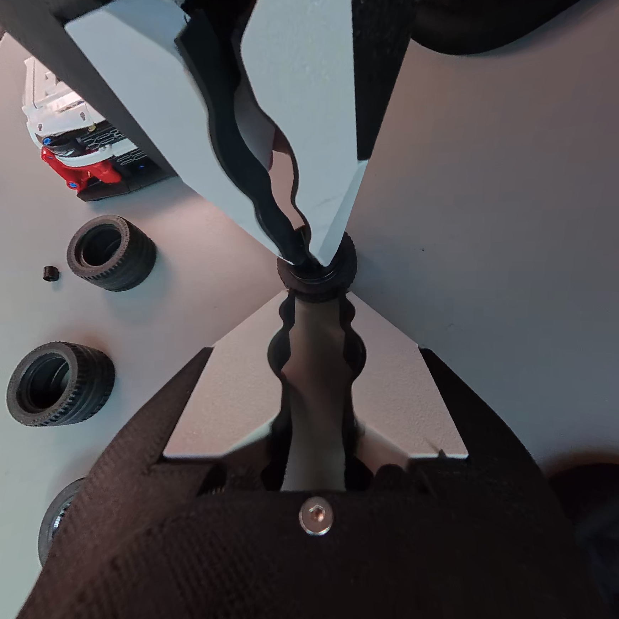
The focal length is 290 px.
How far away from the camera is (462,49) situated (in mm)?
194

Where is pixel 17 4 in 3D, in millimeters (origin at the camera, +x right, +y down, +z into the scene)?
(-63, -65, 67)

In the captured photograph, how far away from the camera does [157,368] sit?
165 mm

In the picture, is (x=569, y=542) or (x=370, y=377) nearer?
(x=569, y=542)

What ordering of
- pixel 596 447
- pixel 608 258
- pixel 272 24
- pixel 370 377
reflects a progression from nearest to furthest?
pixel 272 24 → pixel 370 377 → pixel 596 447 → pixel 608 258

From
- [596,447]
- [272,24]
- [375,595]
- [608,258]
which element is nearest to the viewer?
[375,595]

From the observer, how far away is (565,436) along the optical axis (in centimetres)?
11.6

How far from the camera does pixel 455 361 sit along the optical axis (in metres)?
0.134

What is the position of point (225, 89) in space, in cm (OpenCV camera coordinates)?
(-2.4, -6.2, 8.4)

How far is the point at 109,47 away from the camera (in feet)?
0.231

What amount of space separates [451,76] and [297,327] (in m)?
0.194

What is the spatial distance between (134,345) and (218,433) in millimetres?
133

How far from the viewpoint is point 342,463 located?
0.425ft

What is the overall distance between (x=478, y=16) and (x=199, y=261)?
0.761 ft

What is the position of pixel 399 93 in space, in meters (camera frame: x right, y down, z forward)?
(0.060, -0.144, 0.196)

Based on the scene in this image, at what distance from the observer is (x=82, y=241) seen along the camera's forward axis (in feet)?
0.591

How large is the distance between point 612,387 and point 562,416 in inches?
0.98

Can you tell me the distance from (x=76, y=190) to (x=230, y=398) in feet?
0.799

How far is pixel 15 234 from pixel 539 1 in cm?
38.8

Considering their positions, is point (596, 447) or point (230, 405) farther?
point (596, 447)

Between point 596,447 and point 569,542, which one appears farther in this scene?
point 596,447

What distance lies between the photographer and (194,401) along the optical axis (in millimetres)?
76

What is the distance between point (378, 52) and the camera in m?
0.063
